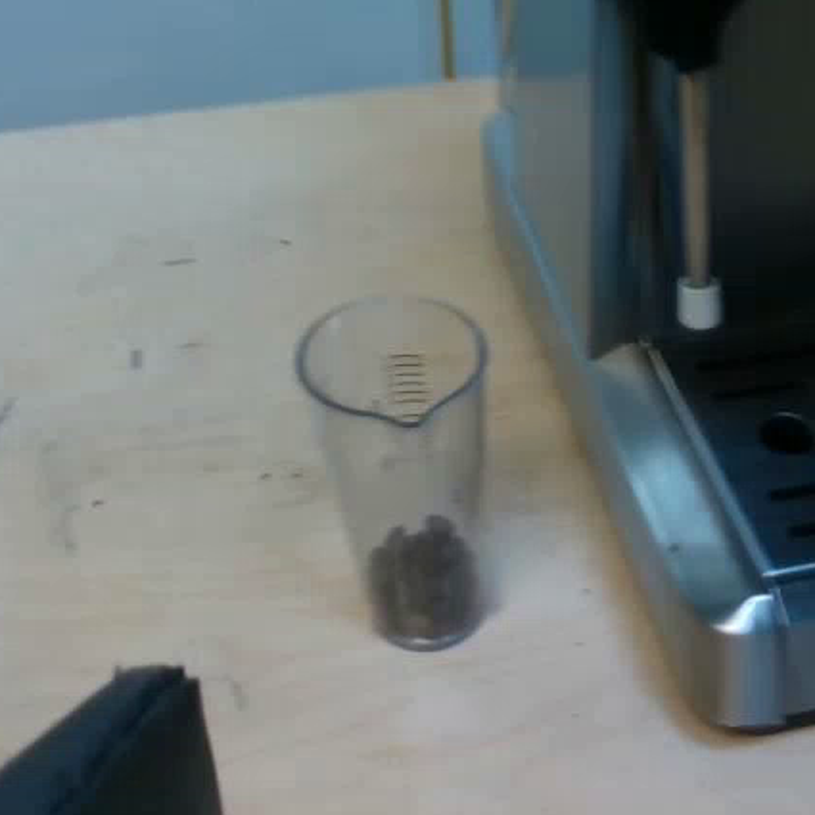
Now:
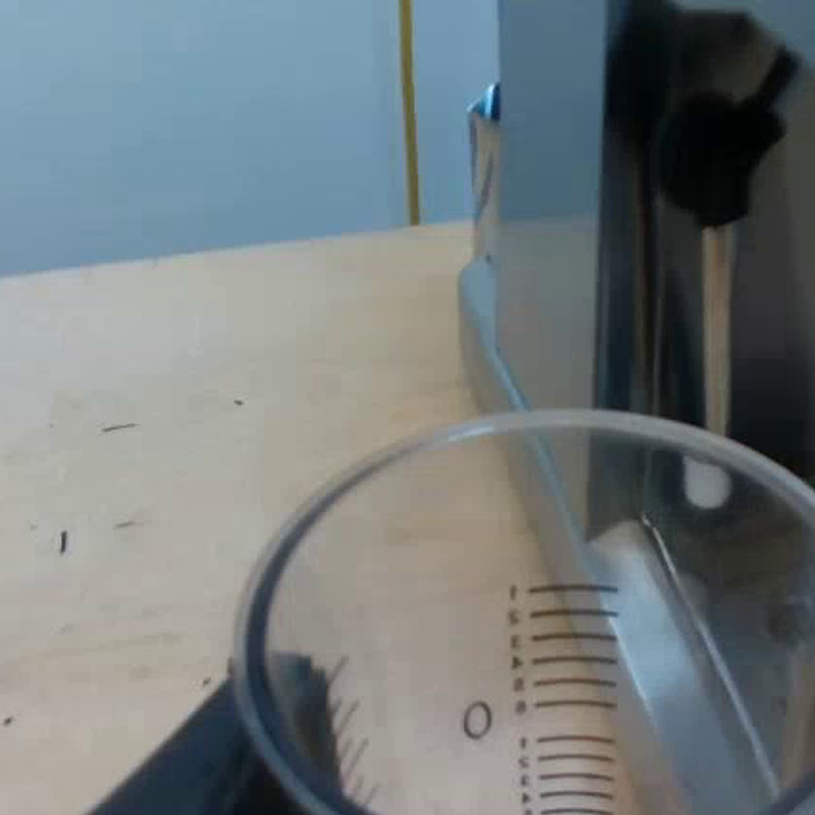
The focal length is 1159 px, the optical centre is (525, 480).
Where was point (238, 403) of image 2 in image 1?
[285, 243]
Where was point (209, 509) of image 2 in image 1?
[262, 334]
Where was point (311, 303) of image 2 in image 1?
[351, 153]
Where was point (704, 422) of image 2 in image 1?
[687, 252]
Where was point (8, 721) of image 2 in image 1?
[98, 503]
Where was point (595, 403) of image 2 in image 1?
[595, 236]
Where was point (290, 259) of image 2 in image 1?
[332, 111]
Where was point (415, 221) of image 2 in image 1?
[449, 76]
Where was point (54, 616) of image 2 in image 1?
[132, 421]
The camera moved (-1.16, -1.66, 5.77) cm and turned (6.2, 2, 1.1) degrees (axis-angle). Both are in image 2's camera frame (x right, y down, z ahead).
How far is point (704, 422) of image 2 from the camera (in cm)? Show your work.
Match in image 1: (687, 252)
Lens distortion: small
With the camera's turn undone = (687, 252) rotated by (-6.2, -2, -1.1) degrees = (641, 378)
Shift in x = 641 - 704 = -63 px
Pixels from centre = 641 - 525 = 116 px
Depth = (focal length · move right - pixels from centre · move ahead) / shift = (1159 · (-1.16) - 116 · 5.77) / (-63) = (-1344.44 - 669.32) / (-63) = -2013.76 / (-63) = 32.0 cm
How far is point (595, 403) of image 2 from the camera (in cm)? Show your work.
Match in image 1: (595, 236)
Lens distortion: small
With the camera's turn undone = (595, 236) rotated by (-6.2, -2, -1.1) degrees = (550, 364)
Shift in x = 550 - 595 = -45 px
Pixels from centre = 550 - 525 = 25 px
Depth = (focal length · move right - pixels from centre · move ahead) / shift = (1159 · (-1.16) - 25 · 5.77) / (-45) = (-1344.44 - 144.25) / (-45) = -1488.69 / (-45) = 33.1 cm
